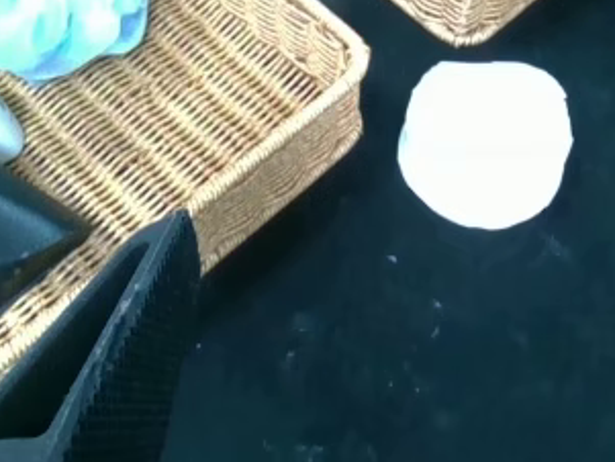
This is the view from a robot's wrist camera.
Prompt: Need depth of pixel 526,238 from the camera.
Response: 14.7 inches

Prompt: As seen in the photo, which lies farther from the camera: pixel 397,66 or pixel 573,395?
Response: Pixel 397,66

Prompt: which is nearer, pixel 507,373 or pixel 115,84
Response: Pixel 507,373

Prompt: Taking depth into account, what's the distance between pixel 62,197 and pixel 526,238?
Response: 10.3 inches

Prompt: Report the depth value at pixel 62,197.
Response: 14.9 inches

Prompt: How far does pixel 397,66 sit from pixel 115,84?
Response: 6.9 inches

